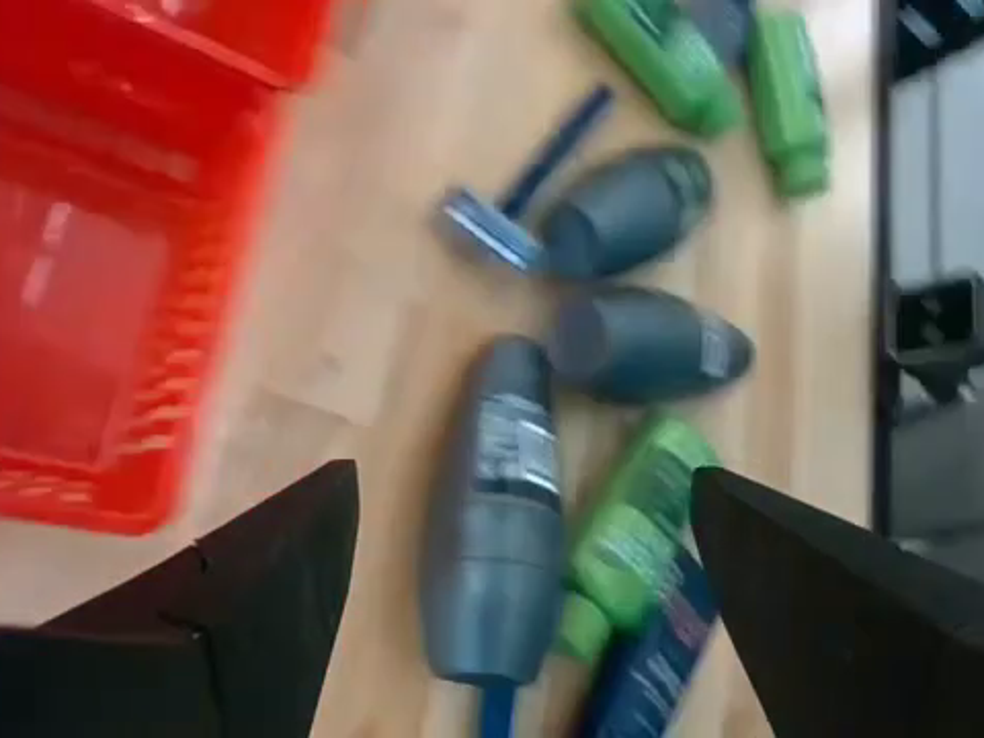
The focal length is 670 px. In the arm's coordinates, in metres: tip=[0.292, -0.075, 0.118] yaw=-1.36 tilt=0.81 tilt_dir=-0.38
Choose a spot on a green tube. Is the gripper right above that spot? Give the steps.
Green tube: pixel (782, 58)
Going straight down, the gripper lands at: (313, 531)
Error right in the picture: about 0.217 m
Error up in the picture: about 0.244 m
Picture right, in the arm's axes = (cos(yaw), sin(yaw)) = (cos(-1.36), sin(-1.36)) = (0.209, -0.978)
Picture up, in the arm's axes = (-sin(yaw), cos(yaw)) = (0.978, 0.209)
Move = error right * picture right + error up * picture up = 0.217 * (0.209, -0.978) + 0.244 * (0.978, 0.209) = (0.284, -0.161) m
Goal = tip + move = (0.292, -0.075) + (0.284, -0.161) = (0.576, -0.236) m
Distance to move = sqrt(0.284^2 + (-0.161)^2) = 0.326 m
Lined up (within 0.02 m)? 0.326 >= 0.02, so no
